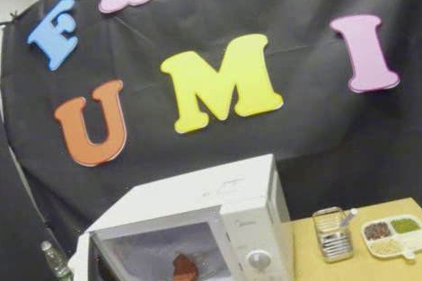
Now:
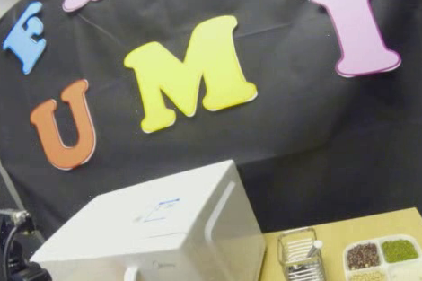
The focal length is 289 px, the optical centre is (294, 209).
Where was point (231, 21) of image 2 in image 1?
[262, 39]
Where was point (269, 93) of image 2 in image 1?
[293, 103]
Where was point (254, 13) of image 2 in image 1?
[282, 33]
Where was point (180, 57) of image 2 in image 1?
[216, 67]
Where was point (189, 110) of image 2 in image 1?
[222, 115]
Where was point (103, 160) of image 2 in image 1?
[131, 157]
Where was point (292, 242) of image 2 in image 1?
[322, 221]
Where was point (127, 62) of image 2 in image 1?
[163, 67]
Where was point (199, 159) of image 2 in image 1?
[225, 158]
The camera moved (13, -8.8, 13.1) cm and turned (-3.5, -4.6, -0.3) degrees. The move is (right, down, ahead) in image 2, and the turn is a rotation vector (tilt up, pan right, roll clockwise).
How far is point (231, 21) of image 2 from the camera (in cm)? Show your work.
Same point in image 1: (262, 39)
Lens distortion: too large to triangulate
Estimated depth ≈ 60.6 cm
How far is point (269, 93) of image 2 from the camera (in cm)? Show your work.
Same point in image 1: (293, 103)
Lens distortion: too large to triangulate
Estimated depth ≈ 69.8 cm
